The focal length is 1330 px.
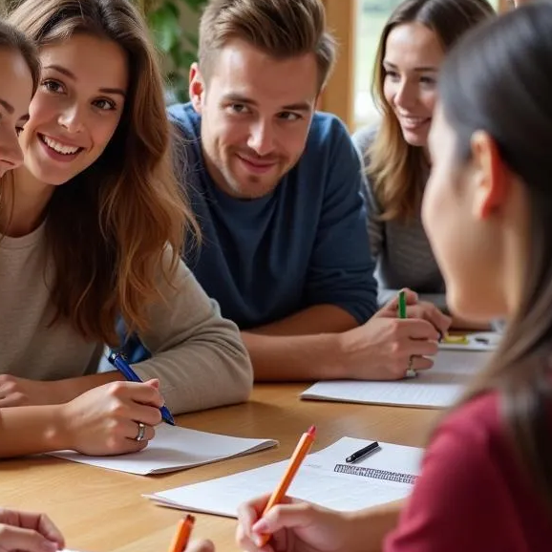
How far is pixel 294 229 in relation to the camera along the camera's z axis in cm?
263

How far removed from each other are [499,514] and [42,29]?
1454mm

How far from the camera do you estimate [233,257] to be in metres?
2.60

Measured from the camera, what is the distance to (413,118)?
2886 millimetres

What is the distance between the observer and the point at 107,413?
5.73 feet

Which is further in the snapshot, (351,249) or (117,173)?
(351,249)

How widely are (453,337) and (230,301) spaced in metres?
0.46

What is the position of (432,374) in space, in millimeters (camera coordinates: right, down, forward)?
(272, 172, 2348)

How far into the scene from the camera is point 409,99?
290 centimetres

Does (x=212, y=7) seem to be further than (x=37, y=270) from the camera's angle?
Yes

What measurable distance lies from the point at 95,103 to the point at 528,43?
130cm

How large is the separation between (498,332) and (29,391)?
1100 millimetres

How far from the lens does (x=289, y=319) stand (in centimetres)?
255

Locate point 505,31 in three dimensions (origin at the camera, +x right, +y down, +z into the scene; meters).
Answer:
(0.16, -0.17, 0.91)

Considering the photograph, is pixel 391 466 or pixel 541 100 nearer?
pixel 541 100

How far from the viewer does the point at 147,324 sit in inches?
83.5

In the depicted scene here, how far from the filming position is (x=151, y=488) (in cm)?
162

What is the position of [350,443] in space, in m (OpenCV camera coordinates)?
(0.10, 0.23, 1.84)

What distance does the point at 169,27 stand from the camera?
398cm

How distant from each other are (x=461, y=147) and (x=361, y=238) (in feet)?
5.82

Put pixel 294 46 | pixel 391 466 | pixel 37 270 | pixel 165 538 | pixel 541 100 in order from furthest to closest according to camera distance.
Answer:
pixel 294 46 > pixel 37 270 > pixel 391 466 > pixel 165 538 > pixel 541 100

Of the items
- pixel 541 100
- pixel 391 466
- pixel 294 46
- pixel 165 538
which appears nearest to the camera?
pixel 541 100

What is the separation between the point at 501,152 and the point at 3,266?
129 centimetres
